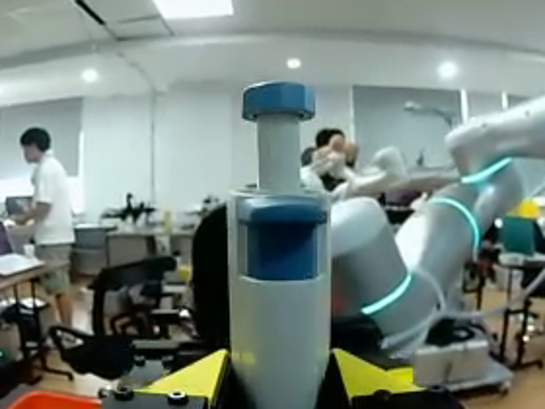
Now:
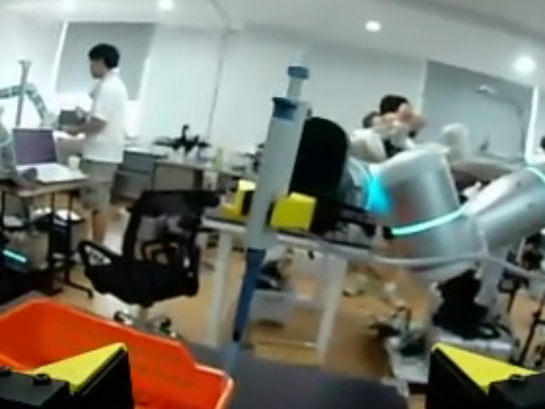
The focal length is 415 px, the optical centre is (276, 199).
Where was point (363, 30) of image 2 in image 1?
[285, 68]
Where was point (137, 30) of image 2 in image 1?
[66, 106]
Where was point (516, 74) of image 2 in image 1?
[441, 81]
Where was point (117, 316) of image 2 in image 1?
[101, 393]
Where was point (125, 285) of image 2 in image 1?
[102, 362]
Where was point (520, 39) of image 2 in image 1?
[439, 47]
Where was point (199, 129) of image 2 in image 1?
[143, 195]
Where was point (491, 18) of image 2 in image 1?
[406, 33]
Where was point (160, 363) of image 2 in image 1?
out of view
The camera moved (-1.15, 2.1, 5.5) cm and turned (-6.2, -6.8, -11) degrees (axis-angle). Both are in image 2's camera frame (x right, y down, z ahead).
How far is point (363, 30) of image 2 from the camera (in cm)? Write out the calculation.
In image 1: (285, 68)
Lens distortion: too large to triangulate
Estimated depth ≈ 431.4 cm
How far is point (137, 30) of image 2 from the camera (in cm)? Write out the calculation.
In image 1: (66, 106)
Lens distortion: too large to triangulate
Estimated depth ≈ 522.5 cm
